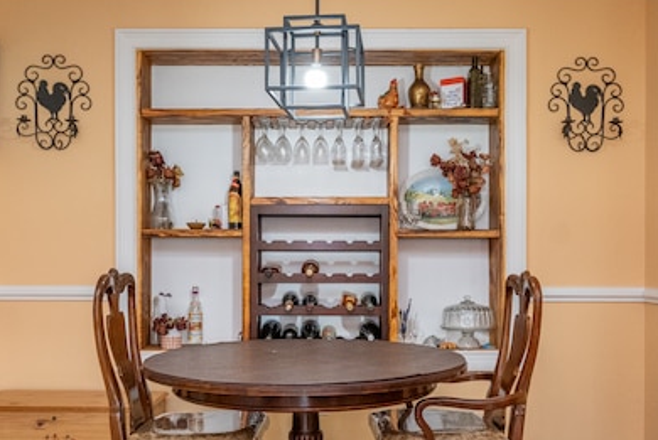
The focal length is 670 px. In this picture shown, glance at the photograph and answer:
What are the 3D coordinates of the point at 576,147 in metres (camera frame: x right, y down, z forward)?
(1.22, -0.35, 3.33)

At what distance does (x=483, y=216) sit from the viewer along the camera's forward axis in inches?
139

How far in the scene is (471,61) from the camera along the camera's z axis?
11.5ft

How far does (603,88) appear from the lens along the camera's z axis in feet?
11.0

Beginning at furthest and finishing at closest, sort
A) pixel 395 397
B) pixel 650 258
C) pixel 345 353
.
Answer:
pixel 650 258 > pixel 345 353 > pixel 395 397

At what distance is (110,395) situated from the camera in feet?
7.07

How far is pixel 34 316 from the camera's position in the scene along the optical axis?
10.8 feet

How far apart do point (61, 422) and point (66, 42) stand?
6.04ft

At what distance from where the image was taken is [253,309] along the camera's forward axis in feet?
10.6

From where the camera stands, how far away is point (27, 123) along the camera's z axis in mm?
3323

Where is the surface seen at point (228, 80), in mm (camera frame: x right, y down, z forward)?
(-531, -735, 3568)

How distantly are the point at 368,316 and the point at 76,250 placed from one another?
1.49 m

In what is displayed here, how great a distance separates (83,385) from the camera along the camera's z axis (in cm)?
326

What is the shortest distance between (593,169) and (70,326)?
8.88 ft

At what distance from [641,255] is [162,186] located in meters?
2.43

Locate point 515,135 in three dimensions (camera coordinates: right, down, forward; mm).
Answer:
(914, -410, 3318)

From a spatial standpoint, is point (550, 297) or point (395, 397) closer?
point (395, 397)

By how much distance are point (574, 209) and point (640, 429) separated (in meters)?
1.14

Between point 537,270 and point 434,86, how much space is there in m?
1.09

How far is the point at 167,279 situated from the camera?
3503 millimetres

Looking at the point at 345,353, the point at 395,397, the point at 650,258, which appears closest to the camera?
the point at 395,397

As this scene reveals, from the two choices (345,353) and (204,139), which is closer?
(345,353)
